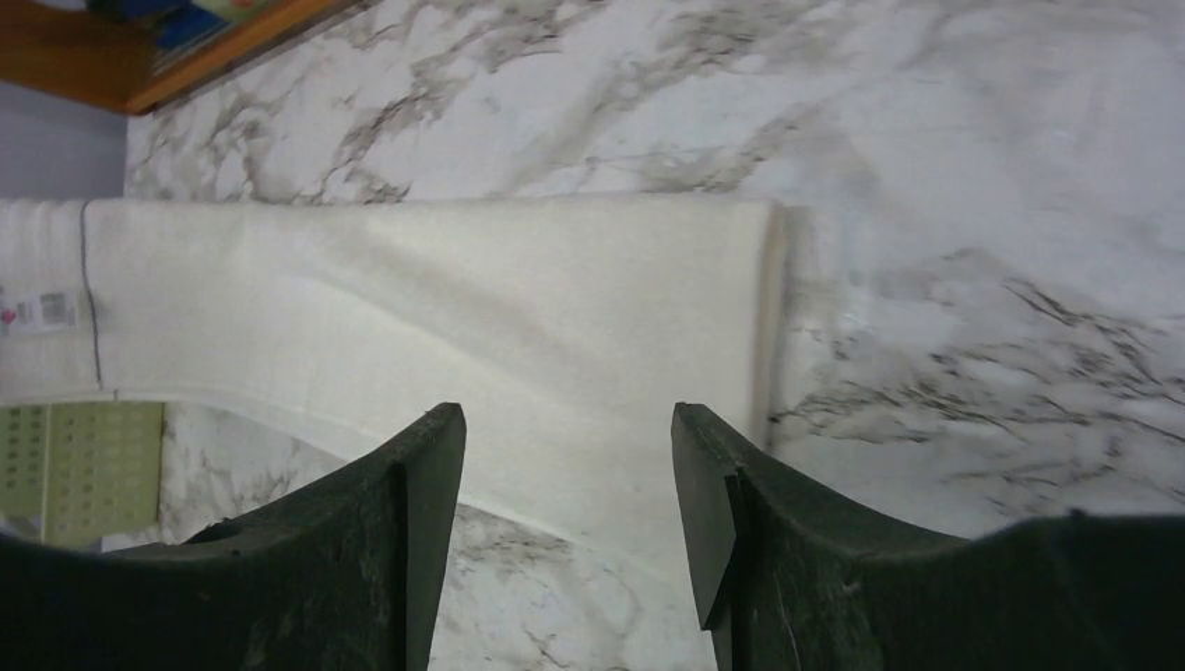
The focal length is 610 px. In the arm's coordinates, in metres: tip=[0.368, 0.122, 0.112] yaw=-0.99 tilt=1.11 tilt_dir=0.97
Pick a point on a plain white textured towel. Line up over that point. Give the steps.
Plain white textured towel: pixel (565, 313)
Spot straight below the gripper: (736, 409)
Gap right in the picture ≈ -0.081 m
Gap up in the picture ≈ 0.044 m
Picture right, in the arm's axes = (cos(yaw), sin(yaw)) = (cos(-0.99), sin(-0.99)) = (0.549, -0.836)
Picture up, in the arm's axes = (-sin(yaw), cos(yaw)) = (0.836, 0.549)
Move = gap right · picture right + gap up · picture up = -0.081 · (0.549, -0.836) + 0.044 · (0.836, 0.549) = (-0.008, 0.092) m
Target = tip + move = (0.368, 0.122) + (-0.008, 0.092) = (0.360, 0.214) m
Distance to move = √((-0.008)² + 0.092²) = 0.092 m
Lined up before the move (within 0.02 m)? 0.092 ≥ 0.02, so no
